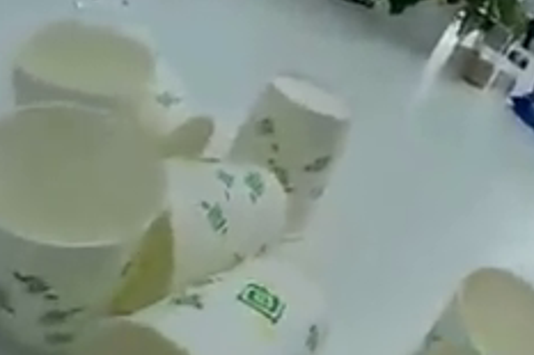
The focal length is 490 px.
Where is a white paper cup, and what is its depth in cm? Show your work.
Location: (296, 129)
Edges: (245, 124), (331, 173)
Span in pixels = √((331 - 245)² + (173 - 124)²) = 99 px
True span ≈ 5.7 cm
Distance = focal length · true span / span in pixels = 490 · 5.7 / 99 = 28.2 cm
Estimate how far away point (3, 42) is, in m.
0.38
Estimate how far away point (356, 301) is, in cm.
27.6
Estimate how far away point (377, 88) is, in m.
0.59
